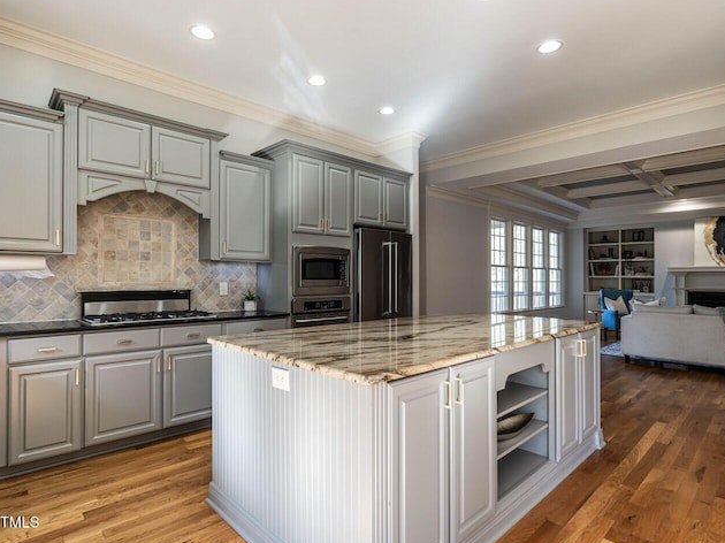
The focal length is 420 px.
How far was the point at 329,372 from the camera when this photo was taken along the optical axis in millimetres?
1463

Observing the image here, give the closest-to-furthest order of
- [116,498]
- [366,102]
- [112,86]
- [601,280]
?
[116,498], [112,86], [366,102], [601,280]

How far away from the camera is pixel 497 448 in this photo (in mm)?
2065

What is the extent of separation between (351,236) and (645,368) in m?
4.34

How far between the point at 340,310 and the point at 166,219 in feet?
5.71

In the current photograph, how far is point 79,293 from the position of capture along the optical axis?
10.2 feet

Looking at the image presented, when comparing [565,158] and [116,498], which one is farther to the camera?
[565,158]

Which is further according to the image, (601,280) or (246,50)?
(601,280)

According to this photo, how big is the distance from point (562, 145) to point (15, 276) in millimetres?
4992

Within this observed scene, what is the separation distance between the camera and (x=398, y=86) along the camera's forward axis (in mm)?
3590

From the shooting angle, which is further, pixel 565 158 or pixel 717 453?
pixel 565 158

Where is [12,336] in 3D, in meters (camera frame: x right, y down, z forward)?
(-2.01, 0.37, 2.44)

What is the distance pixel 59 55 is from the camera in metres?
2.99

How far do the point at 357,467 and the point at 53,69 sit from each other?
340cm

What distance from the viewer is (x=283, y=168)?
12.6 ft

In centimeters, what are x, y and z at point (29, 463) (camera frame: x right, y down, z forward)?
(-201, 116, 257)

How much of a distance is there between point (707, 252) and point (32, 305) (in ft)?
35.3

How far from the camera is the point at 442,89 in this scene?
3625 mm

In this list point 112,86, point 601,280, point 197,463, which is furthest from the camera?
point 601,280

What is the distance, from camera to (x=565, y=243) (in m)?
10.2

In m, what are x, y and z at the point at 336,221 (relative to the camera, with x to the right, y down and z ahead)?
(-0.25, -0.49, 4.14)

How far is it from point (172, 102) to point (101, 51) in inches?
23.1

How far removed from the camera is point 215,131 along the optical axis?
3.43m
